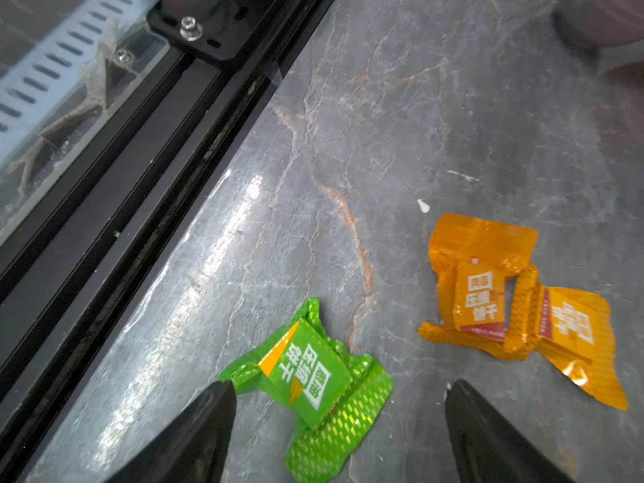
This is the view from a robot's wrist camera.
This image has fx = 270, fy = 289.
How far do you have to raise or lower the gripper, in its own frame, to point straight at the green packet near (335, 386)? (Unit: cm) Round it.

4 cm down.

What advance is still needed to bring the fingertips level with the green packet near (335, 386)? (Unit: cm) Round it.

Approx. 3 cm.

